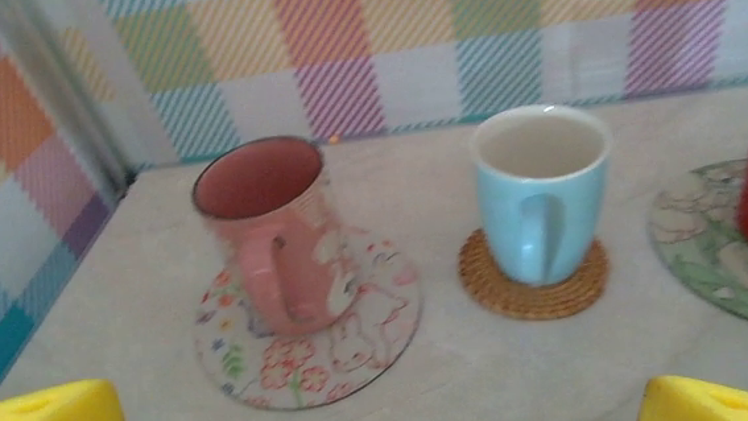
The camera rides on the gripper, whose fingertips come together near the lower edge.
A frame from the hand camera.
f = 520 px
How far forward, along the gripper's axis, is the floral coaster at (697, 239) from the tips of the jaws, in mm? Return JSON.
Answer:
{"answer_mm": 257}
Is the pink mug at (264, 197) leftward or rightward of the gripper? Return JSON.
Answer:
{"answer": "left"}
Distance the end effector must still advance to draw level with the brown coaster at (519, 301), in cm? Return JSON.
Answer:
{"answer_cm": 22.5}
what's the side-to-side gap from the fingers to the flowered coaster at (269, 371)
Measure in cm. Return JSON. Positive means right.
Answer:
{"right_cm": -7.3}
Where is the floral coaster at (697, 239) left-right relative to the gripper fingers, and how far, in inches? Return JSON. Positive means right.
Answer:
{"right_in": 9.2}
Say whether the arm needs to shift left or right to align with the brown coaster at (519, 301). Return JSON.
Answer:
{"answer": "right"}
